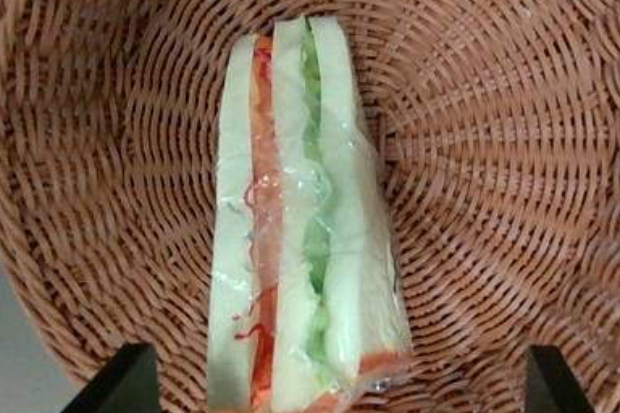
If we only count the gripper's forward direction, how far is the round reddish-brown wicker basket @ x=583, y=79 from the fingertips? (Unit: inches) Round it.
4
Work out how much the end effector should move sideways and vertically to point at the round reddish-brown wicker basket @ x=583, y=79. (Unit: inches) Round it. Count right and down as positive.
4, -3
Check whether the end effector's approach axis comes within 0.5 inches of the sandwich @ x=301, y=242.
No.
